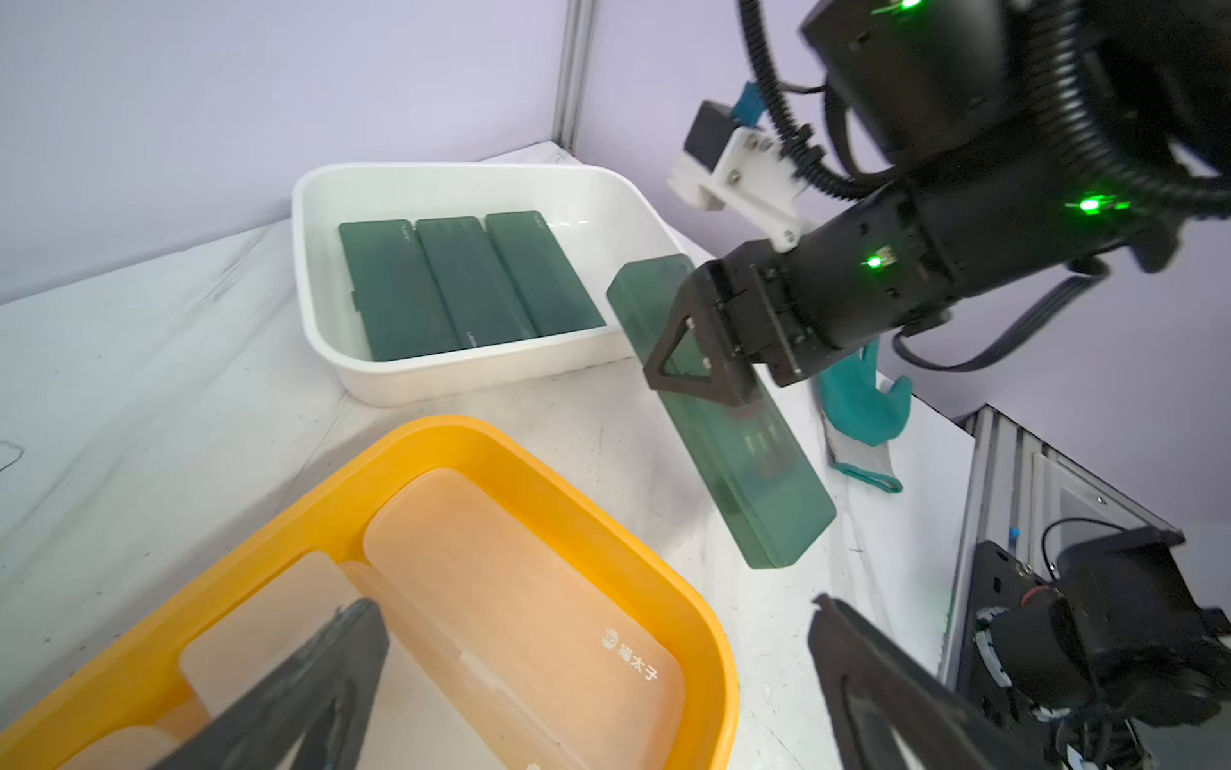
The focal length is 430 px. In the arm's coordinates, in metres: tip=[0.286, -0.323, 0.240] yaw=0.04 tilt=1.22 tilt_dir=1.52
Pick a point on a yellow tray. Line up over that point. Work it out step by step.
Yellow tray: pixel (130, 685)
Going straight down, the gripper lands at: (525, 727)
Offset right in the picture ≈ -0.177 m
Offset up in the picture ≈ 0.008 m
Picture right, in the arm's axes = (cos(yaw), sin(yaw)) = (cos(0.04), sin(0.04)) = (0.999, 0.040)
Picture up, in the arm's axes = (-sin(yaw), cos(yaw)) = (-0.040, 0.999)
Move = offset right · picture right + offset up · picture up = -0.177 · (0.999, 0.040) + 0.008 · (-0.040, 0.999) = (-0.177, 0.001) m
Goal = tip + move = (0.286, -0.323) + (-0.177, 0.001) = (0.109, -0.322) m
Length of the move = √((-0.177)² + 0.001²) = 0.177 m
Lined up before moving (within 0.02 m)? 0.177 ≥ 0.02, so no
